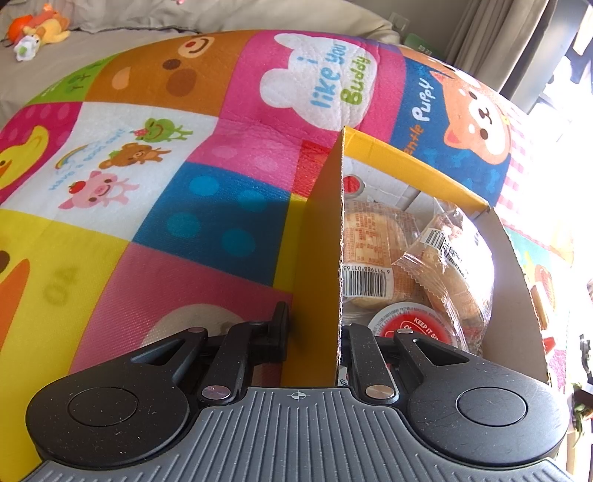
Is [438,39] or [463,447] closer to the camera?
[463,447]

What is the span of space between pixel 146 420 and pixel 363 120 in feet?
1.091

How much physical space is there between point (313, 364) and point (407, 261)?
100 millimetres

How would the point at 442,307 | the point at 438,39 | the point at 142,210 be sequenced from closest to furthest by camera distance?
the point at 442,307 < the point at 142,210 < the point at 438,39

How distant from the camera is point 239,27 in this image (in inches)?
27.55

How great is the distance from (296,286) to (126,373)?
12.0 cm

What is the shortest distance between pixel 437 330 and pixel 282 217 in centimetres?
14.0

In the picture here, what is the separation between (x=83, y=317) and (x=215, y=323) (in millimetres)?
82

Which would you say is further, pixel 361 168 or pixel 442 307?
pixel 361 168

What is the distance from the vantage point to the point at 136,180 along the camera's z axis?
0.202 metres

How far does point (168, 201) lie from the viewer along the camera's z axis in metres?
0.193

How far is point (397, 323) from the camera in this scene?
0.485 feet

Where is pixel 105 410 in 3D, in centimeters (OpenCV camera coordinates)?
(-4.6, 3.9, 4.5)

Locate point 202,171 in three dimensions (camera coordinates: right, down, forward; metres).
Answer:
(-0.084, -0.065, 0.224)

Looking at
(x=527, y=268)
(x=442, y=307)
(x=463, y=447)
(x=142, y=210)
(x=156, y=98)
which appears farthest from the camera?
(x=527, y=268)

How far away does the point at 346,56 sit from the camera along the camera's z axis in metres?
0.283

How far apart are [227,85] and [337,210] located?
24.3 cm

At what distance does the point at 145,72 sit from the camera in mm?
254

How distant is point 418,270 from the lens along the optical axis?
161 mm

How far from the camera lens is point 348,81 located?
28.4 cm

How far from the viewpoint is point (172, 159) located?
228mm

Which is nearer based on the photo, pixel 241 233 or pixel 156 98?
pixel 241 233

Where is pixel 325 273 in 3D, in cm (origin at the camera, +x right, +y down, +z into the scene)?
(1.1, 1.2, 11.8)
